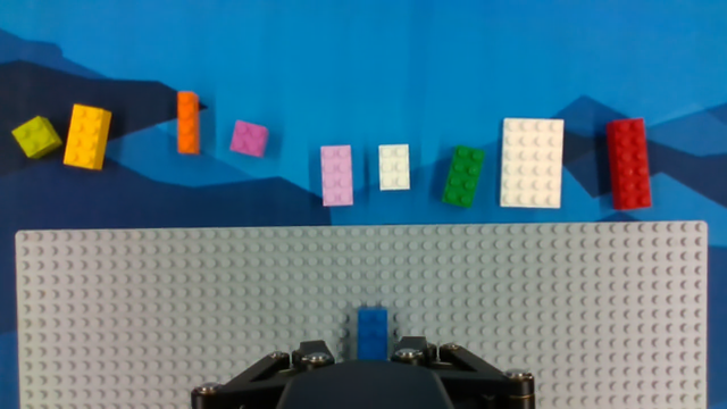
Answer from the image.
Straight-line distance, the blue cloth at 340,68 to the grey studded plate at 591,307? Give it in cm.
19.4 cm.

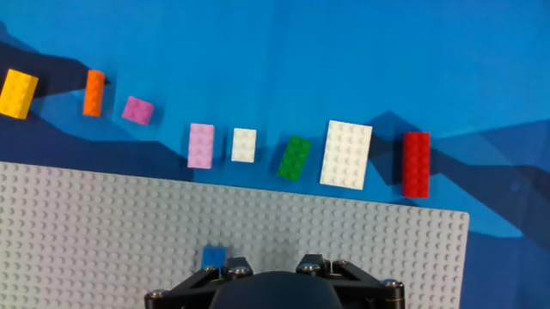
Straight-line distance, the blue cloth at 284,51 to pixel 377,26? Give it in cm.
7.3 cm.

